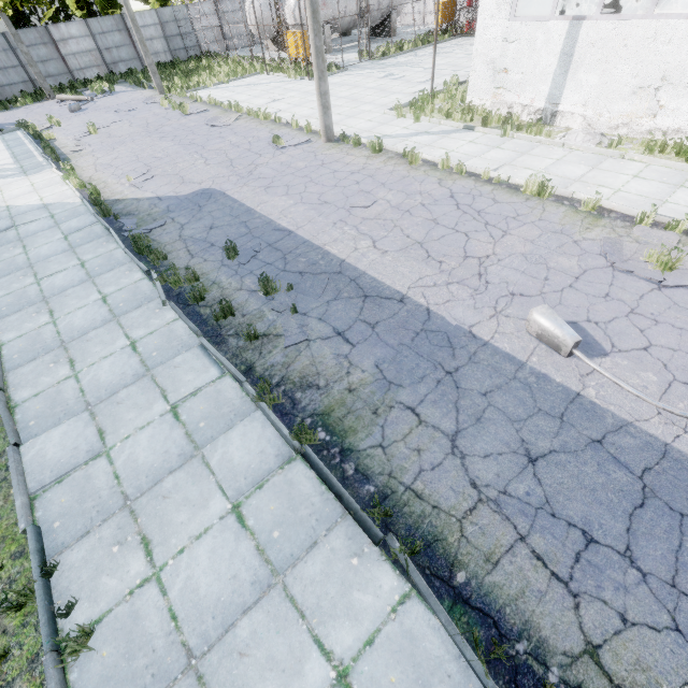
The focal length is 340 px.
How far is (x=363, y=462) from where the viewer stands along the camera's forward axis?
4.48 meters

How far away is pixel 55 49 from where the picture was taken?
27188mm

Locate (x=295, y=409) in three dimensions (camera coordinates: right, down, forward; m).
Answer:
(-0.73, 0.97, 5.14)

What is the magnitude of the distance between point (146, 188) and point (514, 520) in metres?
13.7

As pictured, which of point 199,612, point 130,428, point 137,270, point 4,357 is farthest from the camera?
point 137,270

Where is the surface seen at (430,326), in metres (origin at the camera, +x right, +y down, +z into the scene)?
(1.52, -0.31, 6.03)

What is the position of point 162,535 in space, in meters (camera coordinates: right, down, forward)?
(-2.16, 2.29, 4.11)

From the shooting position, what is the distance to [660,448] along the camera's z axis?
424 centimetres

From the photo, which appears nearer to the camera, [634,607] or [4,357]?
[634,607]

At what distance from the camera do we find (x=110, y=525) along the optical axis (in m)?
4.25

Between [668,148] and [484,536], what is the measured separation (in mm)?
12088

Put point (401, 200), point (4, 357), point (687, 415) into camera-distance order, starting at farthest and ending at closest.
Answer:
point (401, 200)
point (4, 357)
point (687, 415)

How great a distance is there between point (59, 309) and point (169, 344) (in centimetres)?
321

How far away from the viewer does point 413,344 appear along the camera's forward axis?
19.0ft

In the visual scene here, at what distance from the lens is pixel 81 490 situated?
4586 millimetres

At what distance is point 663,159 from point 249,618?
13.5 metres

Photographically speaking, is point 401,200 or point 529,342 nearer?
point 529,342

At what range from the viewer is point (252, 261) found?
7980mm

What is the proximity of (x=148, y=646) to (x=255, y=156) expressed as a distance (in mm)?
13818

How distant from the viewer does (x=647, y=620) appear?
3197 millimetres

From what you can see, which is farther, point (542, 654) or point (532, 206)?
point (532, 206)

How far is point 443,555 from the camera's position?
12.1 feet

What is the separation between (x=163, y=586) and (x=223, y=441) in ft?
5.59
